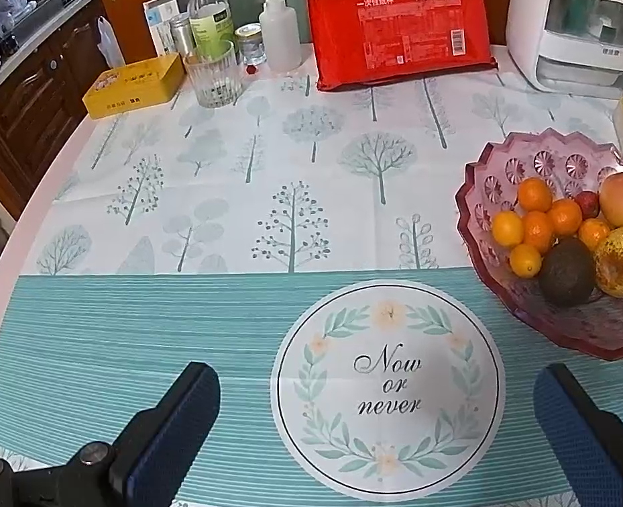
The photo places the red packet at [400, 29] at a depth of 53 centimetres.
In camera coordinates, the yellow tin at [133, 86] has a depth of 64 centimetres.
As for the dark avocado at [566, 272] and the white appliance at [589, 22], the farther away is the white appliance.
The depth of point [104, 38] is 158 centimetres.
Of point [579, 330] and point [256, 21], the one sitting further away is point [256, 21].
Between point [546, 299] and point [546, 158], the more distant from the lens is point [546, 158].
